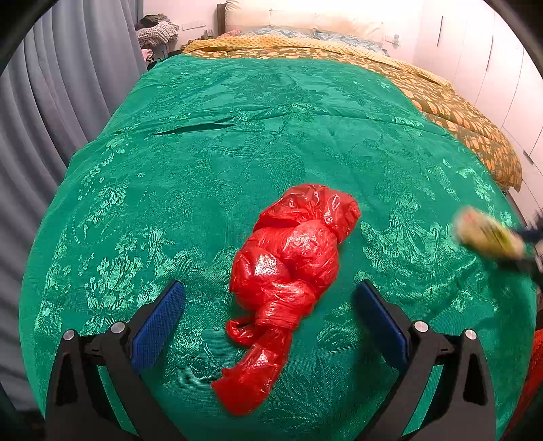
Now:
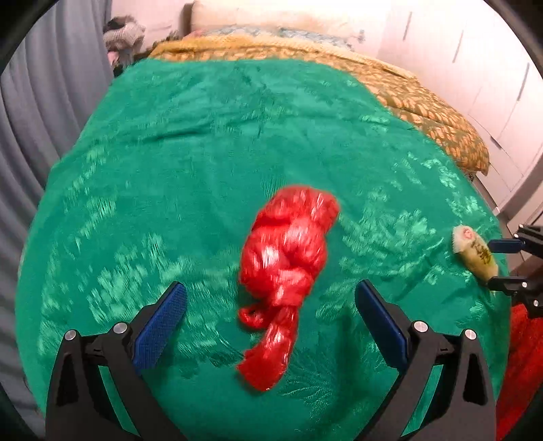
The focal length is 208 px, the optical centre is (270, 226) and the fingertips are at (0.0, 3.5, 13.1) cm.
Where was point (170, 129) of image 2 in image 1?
[190, 122]
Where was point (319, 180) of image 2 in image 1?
[343, 182]
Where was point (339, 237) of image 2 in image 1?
[358, 248]
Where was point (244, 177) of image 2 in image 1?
[259, 174]
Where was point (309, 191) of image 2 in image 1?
[324, 191]
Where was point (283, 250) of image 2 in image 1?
[282, 258]
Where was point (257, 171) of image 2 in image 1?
[275, 168]
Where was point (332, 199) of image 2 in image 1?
[351, 202]
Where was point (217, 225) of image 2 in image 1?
[222, 223]
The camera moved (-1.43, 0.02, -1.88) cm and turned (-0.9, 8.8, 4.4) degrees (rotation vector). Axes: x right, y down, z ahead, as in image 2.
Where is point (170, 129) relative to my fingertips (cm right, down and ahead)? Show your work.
Match in image 1: (190, 122)
Lens distortion: too large to triangulate
Depth ~ 22.1 cm
Right of the camera ~ -12.8 cm
Down from the camera ~ -12.4 cm
Offset = (right, down, depth) - fingertips = (-12.8, -12.4, 22.1) - (0.0, 3.5, 13.1) = (-12.8, -15.9, 9.0) cm
Between the fingers? no
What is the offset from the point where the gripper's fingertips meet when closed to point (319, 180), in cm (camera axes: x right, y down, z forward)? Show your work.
Match in image 1: (343, 182)
Lens distortion: too large to triangulate
Depth ~ 19.0 cm
Right of the camera ~ 4.6 cm
Down from the camera ~ -4.3 cm
Offset = (right, down, depth) - fingertips = (4.6, -4.3, 19.0) - (0.0, 3.5, 13.1) = (4.6, -7.8, 5.9) cm
Between the fingers? no
